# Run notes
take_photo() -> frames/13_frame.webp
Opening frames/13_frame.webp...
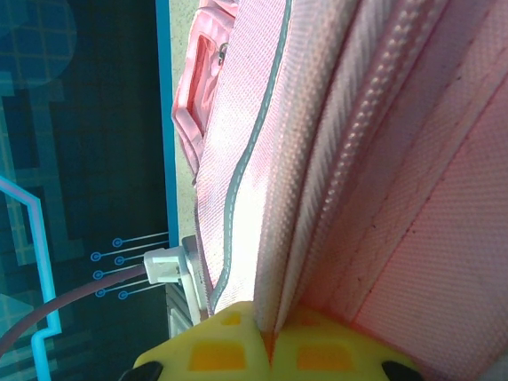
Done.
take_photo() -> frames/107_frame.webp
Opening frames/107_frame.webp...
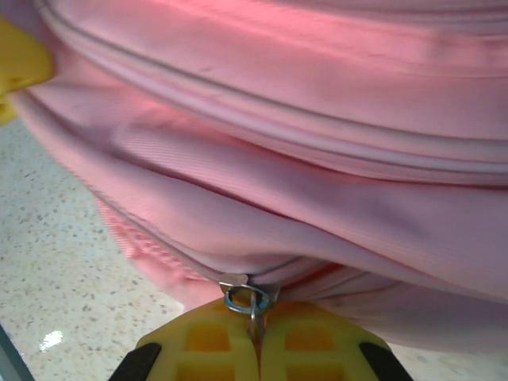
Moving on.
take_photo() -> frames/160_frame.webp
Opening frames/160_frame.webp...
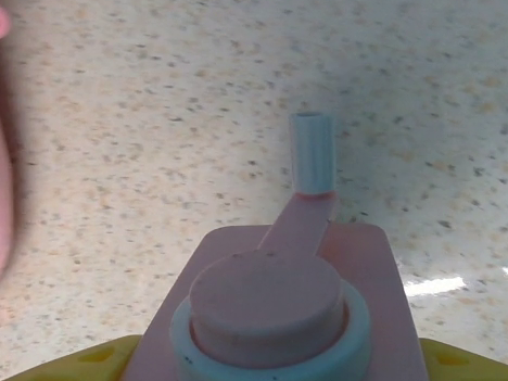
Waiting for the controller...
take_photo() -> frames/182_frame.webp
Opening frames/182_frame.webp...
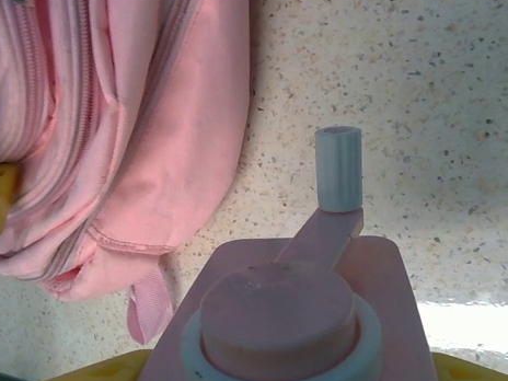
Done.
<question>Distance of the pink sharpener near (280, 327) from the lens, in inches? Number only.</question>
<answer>2.4</answer>
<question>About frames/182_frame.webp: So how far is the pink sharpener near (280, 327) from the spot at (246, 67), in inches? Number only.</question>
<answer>7.0</answer>
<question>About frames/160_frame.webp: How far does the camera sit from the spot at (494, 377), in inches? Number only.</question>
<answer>2.7</answer>
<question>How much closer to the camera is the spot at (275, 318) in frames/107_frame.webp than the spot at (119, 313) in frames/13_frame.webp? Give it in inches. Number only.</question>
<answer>23.8</answer>
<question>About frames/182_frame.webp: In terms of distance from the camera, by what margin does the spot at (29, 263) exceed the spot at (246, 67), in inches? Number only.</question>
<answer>1.4</answer>
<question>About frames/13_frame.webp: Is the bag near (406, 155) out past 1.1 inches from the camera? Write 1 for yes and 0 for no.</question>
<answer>1</answer>
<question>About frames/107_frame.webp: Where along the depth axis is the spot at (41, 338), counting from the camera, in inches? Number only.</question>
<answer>9.0</answer>
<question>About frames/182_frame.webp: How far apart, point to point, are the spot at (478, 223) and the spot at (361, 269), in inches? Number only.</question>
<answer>4.3</answer>
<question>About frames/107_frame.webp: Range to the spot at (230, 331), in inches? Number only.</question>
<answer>2.7</answer>
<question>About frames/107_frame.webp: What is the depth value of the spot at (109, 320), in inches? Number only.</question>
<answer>8.1</answer>
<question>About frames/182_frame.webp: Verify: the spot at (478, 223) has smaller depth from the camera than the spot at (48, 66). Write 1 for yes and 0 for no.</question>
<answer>1</answer>
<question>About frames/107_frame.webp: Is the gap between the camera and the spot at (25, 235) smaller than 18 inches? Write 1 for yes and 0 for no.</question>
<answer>1</answer>
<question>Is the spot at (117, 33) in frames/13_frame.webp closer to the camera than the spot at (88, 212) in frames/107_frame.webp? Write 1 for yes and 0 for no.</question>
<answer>0</answer>
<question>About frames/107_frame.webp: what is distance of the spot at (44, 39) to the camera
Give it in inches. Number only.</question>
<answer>5.2</answer>
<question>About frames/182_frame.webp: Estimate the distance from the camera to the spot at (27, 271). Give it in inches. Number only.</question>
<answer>10.2</answer>
